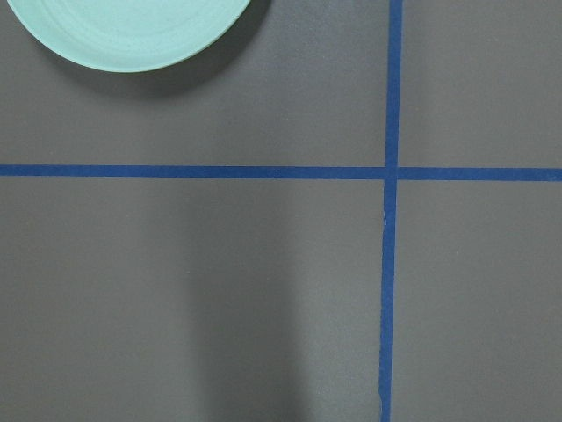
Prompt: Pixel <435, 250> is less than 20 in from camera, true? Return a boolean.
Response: true

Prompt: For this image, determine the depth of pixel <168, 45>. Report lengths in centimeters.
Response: I'd say 32.8 cm.

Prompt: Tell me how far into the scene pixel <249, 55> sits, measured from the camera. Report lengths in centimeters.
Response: It's 33.3 cm away.

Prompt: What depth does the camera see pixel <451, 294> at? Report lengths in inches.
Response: About 13.0 in from the camera.

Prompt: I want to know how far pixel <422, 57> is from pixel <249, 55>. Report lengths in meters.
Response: Close to 0.139 m.

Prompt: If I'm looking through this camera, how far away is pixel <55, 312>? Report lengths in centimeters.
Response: 36.1 cm, roughly.

